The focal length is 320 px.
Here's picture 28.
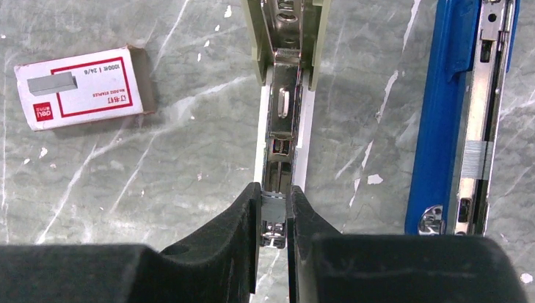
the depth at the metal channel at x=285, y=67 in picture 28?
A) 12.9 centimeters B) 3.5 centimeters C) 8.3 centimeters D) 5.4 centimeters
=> A) 12.9 centimeters
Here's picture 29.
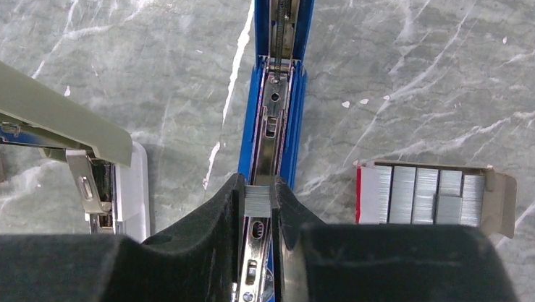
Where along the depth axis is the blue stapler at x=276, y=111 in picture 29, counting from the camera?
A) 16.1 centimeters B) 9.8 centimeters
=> A) 16.1 centimeters
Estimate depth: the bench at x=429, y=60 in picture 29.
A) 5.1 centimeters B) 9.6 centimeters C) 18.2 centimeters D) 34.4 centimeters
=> C) 18.2 centimeters
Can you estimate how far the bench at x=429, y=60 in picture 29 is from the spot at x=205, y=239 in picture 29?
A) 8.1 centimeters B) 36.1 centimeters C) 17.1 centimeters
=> C) 17.1 centimeters
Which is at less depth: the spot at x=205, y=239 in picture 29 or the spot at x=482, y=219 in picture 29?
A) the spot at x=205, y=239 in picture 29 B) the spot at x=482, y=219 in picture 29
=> A) the spot at x=205, y=239 in picture 29
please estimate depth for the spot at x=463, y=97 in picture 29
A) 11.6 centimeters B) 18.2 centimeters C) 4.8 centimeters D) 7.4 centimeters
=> B) 18.2 centimeters
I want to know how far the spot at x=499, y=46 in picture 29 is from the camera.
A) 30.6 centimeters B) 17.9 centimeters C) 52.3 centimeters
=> B) 17.9 centimeters
